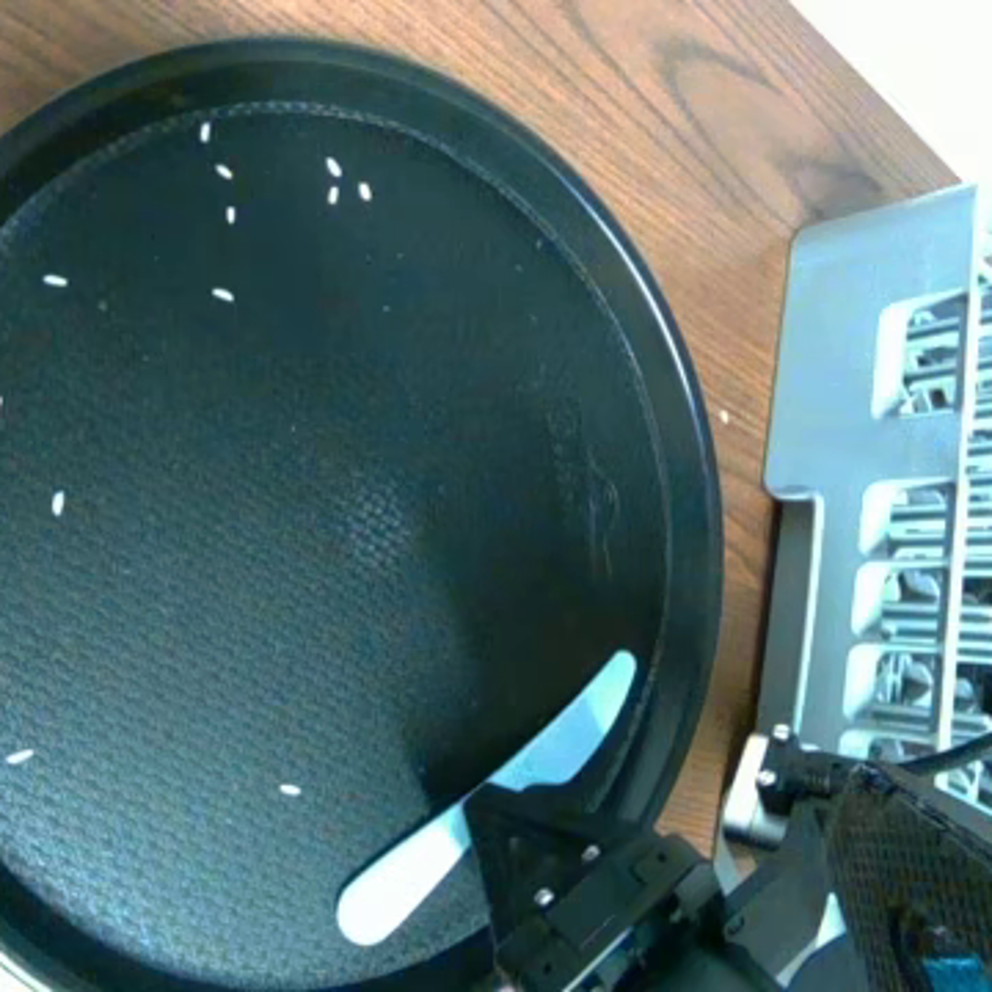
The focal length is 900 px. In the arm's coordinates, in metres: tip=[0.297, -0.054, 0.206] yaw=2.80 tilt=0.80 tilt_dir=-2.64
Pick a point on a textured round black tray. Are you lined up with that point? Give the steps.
Textured round black tray: pixel (268, 491)
Spot straight below the gripper: (8, 667)
Offset right in the image ≈ 0.083 m
Offset up in the image ≈ 0.059 m
Image right, in the arm's axes = (cos(yaw), sin(yaw)) = (cos(2.80), sin(2.80)) = (-0.942, 0.335)
Image up, in the arm's axes = (-sin(yaw), cos(yaw)) = (-0.335, -0.942)
Move = offset right × image right + offset up × image up = 0.083 × (-0.942, 0.335) + 0.059 × (-0.335, -0.942) = (-0.098, -0.028) m
New position = tip + move = (0.297, -0.054) + (-0.098, -0.028) = (0.199, -0.082) m
Length of the move = √((-0.098)² + (-0.028)²) = 0.102 m
Lined up (within 0.02 m)? 0.102 ≥ 0.02, so no
